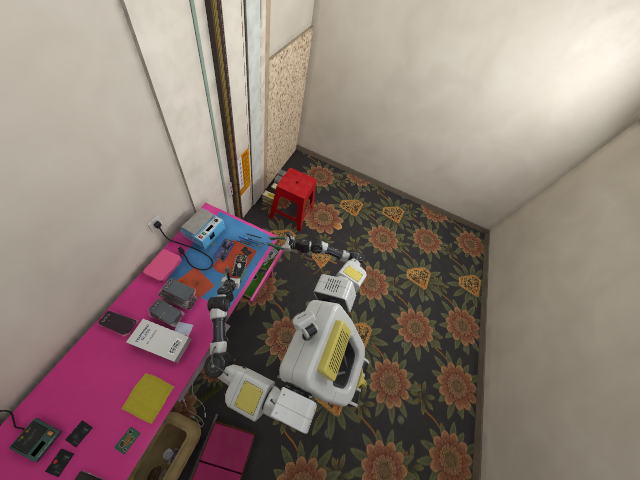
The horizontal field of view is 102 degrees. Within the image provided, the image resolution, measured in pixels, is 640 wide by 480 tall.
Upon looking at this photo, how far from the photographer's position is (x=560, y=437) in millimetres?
1595

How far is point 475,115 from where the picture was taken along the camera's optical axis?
2.450 meters

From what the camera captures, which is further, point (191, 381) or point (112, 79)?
point (191, 381)

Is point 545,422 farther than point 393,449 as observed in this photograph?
No

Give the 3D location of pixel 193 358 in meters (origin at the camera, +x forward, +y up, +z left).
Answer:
(1.433, -0.648, 0.692)

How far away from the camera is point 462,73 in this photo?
2247 mm

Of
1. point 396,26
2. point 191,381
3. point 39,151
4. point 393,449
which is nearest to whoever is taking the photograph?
point 39,151

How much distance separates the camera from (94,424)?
1222 mm

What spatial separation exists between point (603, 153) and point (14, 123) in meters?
3.640

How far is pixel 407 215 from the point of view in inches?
131.21

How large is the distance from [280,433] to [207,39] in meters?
2.545

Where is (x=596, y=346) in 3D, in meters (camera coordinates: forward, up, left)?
(1.627, -0.662, -1.718)

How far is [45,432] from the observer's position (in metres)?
1.161

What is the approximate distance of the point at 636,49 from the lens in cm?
178.1

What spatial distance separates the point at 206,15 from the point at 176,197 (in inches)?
38.54

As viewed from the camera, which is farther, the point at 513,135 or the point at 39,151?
the point at 513,135

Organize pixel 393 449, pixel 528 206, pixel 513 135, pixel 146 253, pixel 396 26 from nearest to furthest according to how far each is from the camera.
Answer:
pixel 146 253
pixel 393 449
pixel 396 26
pixel 513 135
pixel 528 206

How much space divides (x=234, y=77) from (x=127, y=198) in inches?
38.85

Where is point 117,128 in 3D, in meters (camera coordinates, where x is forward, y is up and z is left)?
(1.106, 0.471, 0.856)

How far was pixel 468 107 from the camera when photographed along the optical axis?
95.37 inches

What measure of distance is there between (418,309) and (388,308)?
0.328 m

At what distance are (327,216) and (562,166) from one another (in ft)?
7.663

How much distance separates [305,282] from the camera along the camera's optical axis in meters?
2.601
